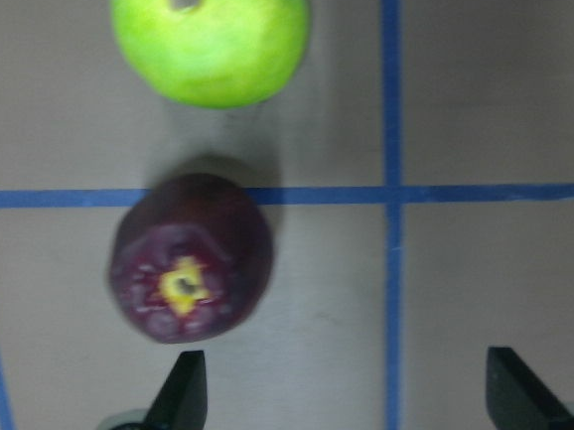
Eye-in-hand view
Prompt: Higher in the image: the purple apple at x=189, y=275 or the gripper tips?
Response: The purple apple at x=189, y=275.

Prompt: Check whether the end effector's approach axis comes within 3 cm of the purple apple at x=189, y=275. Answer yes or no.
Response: No.

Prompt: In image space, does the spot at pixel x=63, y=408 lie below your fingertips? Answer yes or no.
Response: Yes.

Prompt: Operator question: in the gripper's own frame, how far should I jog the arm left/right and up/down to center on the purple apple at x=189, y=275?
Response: Left by 6.0 cm / up by 2.2 cm.

